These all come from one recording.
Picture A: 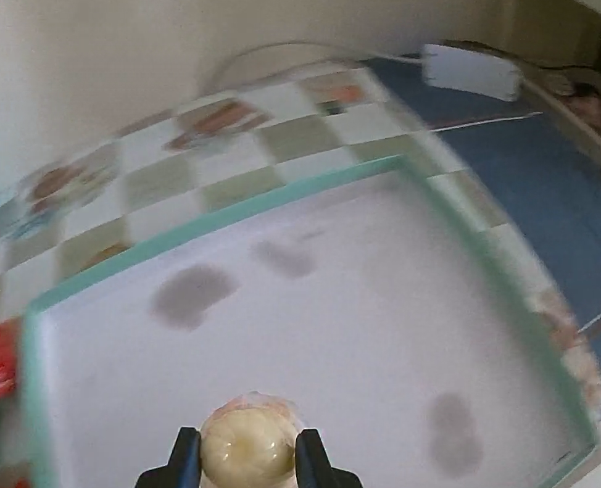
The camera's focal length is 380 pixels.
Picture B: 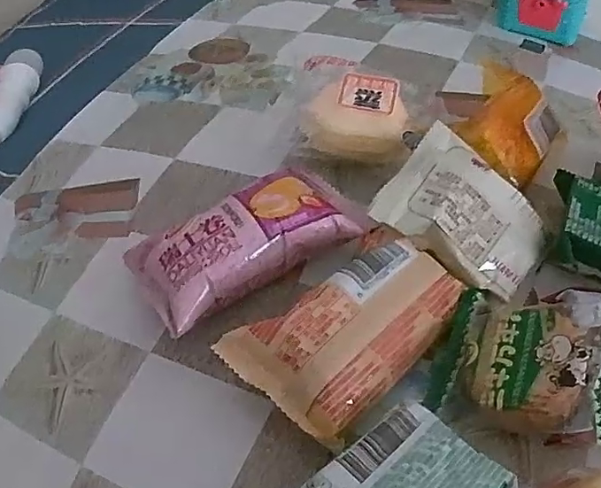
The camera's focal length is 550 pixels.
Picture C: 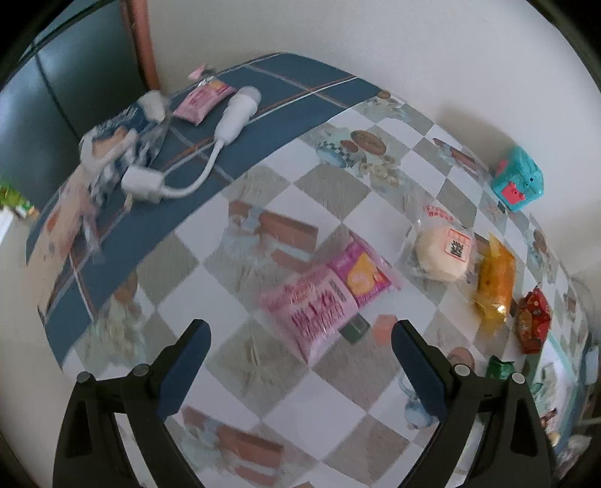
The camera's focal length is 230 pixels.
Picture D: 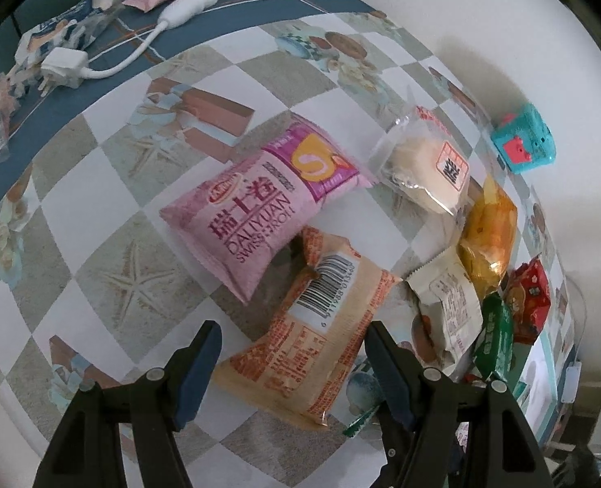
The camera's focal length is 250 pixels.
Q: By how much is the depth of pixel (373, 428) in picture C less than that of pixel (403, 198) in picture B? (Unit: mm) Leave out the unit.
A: 87
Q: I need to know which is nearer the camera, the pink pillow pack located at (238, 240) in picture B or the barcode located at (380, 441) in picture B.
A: barcode
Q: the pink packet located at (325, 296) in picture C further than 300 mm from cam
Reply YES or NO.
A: NO
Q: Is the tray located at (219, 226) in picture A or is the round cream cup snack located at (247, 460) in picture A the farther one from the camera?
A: tray
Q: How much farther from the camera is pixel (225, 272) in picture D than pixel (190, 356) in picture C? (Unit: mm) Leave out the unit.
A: 30
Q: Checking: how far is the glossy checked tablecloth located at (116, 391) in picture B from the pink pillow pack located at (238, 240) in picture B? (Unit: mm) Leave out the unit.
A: 88
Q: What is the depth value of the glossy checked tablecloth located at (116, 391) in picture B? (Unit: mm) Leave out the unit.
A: 231
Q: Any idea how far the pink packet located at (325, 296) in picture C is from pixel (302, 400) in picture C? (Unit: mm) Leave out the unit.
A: 90
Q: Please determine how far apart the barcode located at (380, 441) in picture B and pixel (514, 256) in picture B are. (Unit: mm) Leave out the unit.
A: 114
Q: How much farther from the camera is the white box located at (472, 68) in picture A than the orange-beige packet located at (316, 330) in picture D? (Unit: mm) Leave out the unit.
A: 288
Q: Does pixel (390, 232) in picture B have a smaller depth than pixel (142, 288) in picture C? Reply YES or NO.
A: NO
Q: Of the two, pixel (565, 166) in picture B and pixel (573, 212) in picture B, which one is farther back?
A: pixel (565, 166) in picture B
